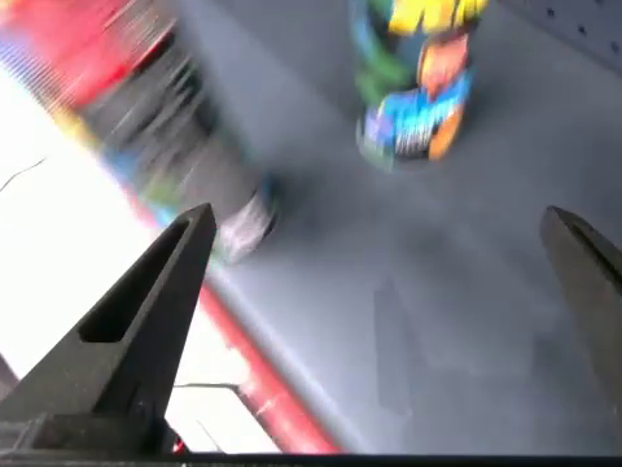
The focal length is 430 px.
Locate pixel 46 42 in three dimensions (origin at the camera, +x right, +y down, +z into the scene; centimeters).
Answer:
(-6.3, -4.6, 10.6)

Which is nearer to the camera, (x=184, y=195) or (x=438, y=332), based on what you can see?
(x=184, y=195)

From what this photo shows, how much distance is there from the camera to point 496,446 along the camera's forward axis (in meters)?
0.201

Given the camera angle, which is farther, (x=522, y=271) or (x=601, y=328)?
(x=522, y=271)

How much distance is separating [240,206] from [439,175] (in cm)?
12.8

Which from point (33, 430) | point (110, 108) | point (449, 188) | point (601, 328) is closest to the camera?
point (33, 430)

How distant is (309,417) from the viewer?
22.1cm

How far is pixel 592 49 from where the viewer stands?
27.9 cm

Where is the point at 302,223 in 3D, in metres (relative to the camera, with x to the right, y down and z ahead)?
(-0.005, -0.006, 0.264)

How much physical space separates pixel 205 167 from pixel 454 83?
0.125m

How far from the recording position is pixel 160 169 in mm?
159

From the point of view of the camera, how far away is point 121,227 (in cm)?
30.3

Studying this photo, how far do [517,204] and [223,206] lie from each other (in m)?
0.172

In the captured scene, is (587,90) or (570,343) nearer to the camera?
(570,343)

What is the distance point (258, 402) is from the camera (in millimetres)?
243

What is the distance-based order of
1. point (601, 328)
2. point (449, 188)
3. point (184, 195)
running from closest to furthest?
point (601, 328)
point (184, 195)
point (449, 188)

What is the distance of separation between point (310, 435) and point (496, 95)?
0.243m

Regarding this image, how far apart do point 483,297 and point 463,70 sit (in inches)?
4.74

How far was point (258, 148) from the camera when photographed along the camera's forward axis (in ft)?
0.962

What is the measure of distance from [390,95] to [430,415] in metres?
0.162

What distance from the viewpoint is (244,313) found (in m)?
0.247

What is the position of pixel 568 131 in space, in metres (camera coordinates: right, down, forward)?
(0.166, -0.066, 0.262)

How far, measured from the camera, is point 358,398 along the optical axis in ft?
0.717
